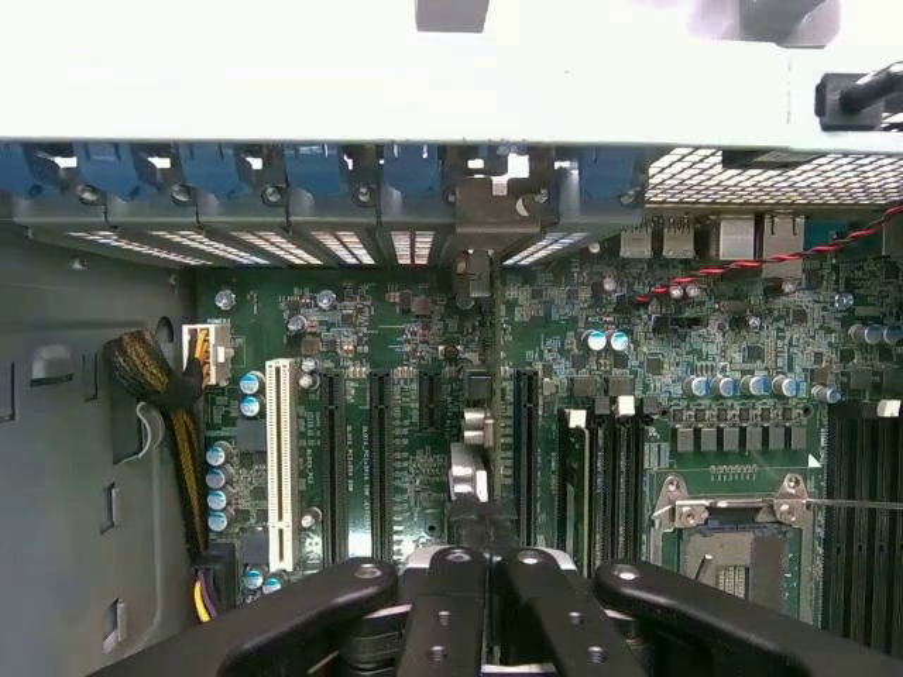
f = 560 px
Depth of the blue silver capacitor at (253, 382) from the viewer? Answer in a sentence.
Relative to the camera, the blue silver capacitor at (253, 382) sits at a depth of 8.9 inches.

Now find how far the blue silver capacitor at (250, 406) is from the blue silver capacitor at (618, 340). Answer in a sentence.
The distance separating the blue silver capacitor at (618, 340) and the blue silver capacitor at (250, 406) is roughly 6.1 inches.

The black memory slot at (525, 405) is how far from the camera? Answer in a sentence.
Seen from the camera, the black memory slot at (525, 405) lies at a depth of 9.3 inches.

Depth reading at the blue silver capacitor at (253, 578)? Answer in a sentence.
The distance between the camera and the blue silver capacitor at (253, 578) comes out to 9.1 inches.

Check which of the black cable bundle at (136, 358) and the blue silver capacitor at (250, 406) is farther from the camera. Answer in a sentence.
Of the black cable bundle at (136, 358) and the blue silver capacitor at (250, 406), the one sitting further away is the blue silver capacitor.

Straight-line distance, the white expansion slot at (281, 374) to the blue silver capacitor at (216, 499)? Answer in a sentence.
From the white expansion slot at (281, 374) to the blue silver capacitor at (216, 499) it is 2.3 inches.

